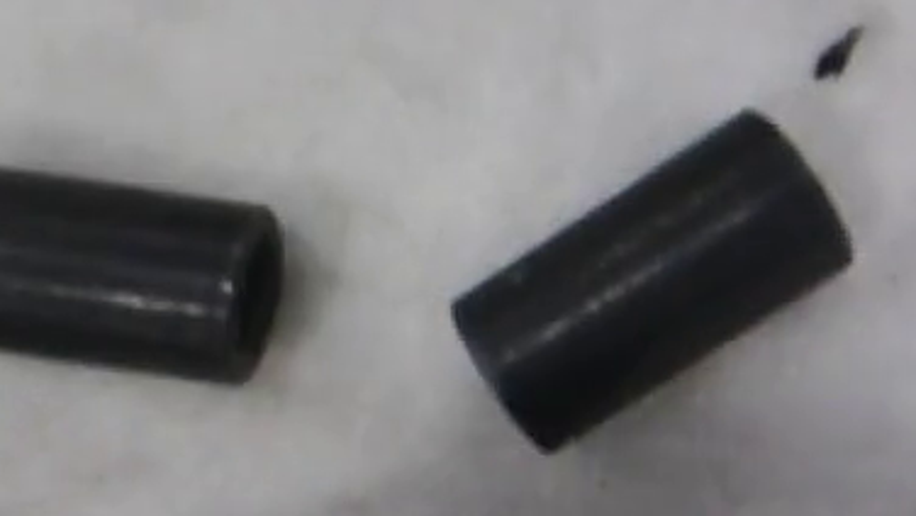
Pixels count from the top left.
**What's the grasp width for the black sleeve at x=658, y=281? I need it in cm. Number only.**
1.7

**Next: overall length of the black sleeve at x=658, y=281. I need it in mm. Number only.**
35

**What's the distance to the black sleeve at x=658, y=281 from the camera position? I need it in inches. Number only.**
4.2

